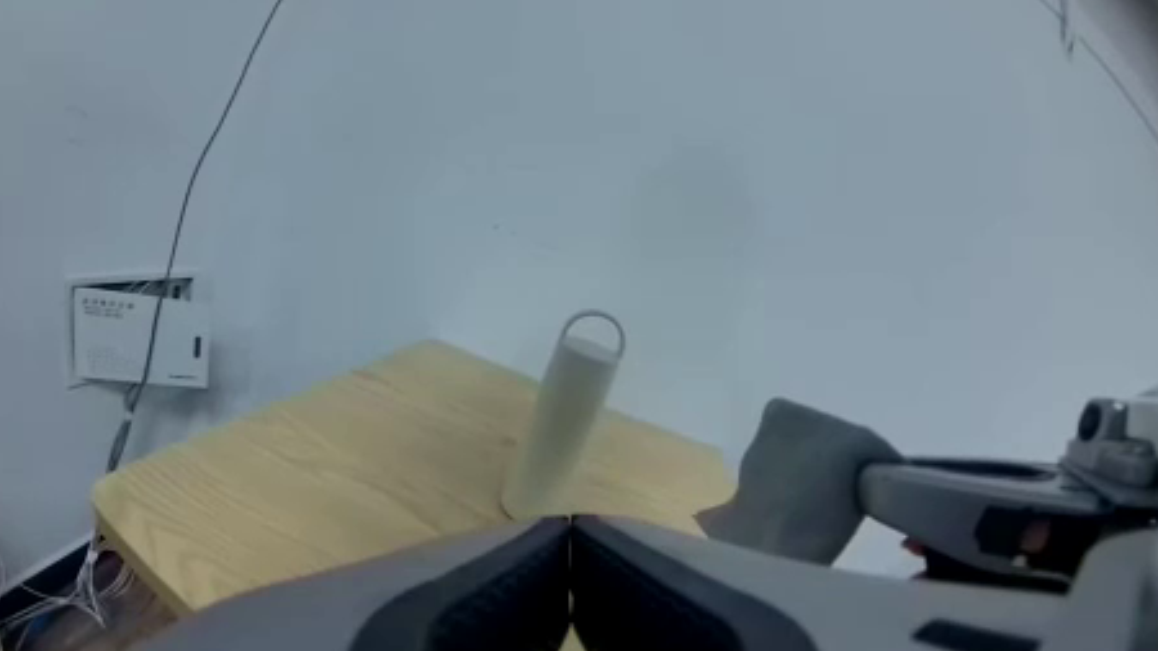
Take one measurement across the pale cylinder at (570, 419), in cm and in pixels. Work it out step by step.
Physical size ≈ 5.6 cm
Opposite edges: (533, 405), (593, 429)
Size in pixels = √((593 - 533)² + (429 - 405)²) = 65 px
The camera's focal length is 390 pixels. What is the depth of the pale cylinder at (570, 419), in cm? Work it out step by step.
Distance from the camera = focal length × physical size / size in pixels = 390 × 5.6 / 65 = 33.6 cm
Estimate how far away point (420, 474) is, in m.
0.35
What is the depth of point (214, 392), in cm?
78.9
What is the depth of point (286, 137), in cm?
73.5
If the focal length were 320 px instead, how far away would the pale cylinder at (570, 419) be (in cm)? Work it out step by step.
Distance from the camera = focal length × physical size / size in pixels = 320 × 5.6 / 65 = 27.6 cm
